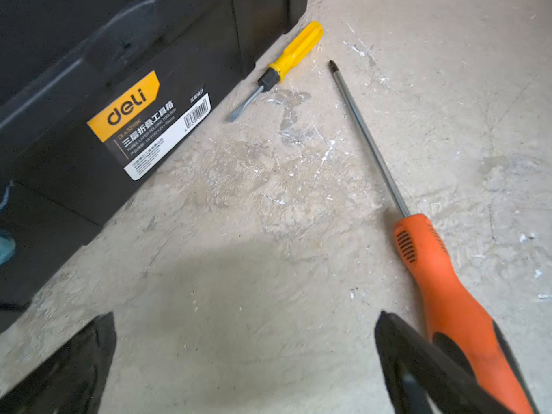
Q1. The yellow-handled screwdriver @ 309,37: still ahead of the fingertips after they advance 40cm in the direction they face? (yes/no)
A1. No.

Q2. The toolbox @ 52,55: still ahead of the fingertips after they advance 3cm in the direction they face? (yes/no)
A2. Yes.

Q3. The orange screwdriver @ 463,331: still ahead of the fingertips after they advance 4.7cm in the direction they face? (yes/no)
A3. No.

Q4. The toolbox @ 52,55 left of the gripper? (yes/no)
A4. Yes.

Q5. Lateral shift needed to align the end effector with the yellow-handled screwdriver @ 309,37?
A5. 5.7cm to the right.

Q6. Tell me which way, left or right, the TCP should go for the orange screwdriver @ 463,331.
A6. Right.

